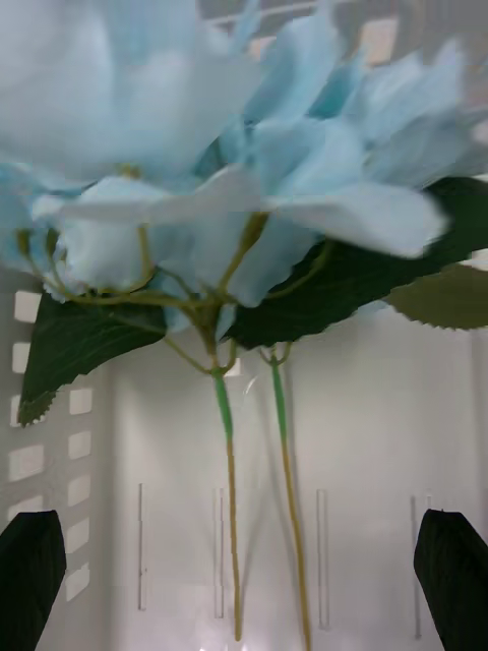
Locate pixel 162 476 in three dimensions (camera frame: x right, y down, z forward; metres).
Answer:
(-0.049, 0.092, 0.242)

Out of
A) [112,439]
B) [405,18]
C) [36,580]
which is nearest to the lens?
[36,580]

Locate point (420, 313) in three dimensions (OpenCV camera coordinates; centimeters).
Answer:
(10.0, -0.7, 22.2)

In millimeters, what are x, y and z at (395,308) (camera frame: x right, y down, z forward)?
(87, -10, 224)

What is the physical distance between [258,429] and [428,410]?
3.76 inches

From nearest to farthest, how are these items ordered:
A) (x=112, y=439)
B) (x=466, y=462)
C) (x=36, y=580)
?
1. (x=36, y=580)
2. (x=466, y=462)
3. (x=112, y=439)

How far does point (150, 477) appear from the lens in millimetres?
243

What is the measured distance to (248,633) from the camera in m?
0.225

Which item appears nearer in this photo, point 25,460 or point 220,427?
point 25,460

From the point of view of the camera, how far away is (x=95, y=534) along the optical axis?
23.5cm

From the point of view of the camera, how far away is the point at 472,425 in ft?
0.698

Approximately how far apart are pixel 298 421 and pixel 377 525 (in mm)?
70

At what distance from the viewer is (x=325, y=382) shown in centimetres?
23.1

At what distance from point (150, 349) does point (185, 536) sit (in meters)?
0.114

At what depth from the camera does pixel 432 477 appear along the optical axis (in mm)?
215

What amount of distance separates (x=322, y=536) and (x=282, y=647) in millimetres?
66

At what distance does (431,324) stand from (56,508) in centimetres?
22.6

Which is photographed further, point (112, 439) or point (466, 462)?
point (112, 439)

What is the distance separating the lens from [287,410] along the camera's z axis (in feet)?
0.765

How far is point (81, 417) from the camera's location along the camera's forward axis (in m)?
0.231

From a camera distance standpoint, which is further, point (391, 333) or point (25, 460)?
point (391, 333)

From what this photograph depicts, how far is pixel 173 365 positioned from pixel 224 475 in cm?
7.3

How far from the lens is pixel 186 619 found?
23.2 cm
